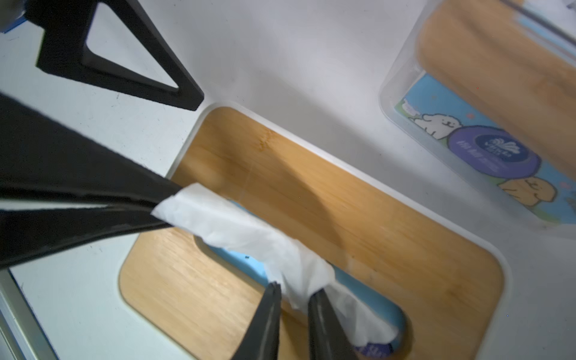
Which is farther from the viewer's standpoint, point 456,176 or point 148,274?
point 456,176

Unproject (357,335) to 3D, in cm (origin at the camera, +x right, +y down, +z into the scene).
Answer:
(2.9, 6.2, 8.6)

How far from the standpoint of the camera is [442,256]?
0.09 metres

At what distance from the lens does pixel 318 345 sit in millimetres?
63

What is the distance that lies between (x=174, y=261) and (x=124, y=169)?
0.202 feet

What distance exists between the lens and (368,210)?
0.329 ft

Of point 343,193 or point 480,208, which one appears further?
point 480,208

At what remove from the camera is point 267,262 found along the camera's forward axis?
84 mm

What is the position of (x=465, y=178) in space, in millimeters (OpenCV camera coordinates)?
(147, 0, 169)

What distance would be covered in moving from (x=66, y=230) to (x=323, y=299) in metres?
0.09

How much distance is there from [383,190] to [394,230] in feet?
0.06

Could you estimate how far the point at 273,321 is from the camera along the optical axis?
74 mm

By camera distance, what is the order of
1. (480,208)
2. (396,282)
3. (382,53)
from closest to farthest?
(396,282) < (480,208) < (382,53)

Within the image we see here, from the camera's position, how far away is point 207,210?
8.0cm

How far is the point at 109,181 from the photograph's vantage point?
5.9 cm

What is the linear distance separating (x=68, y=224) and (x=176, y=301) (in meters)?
0.06

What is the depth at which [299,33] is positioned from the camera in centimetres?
19.7
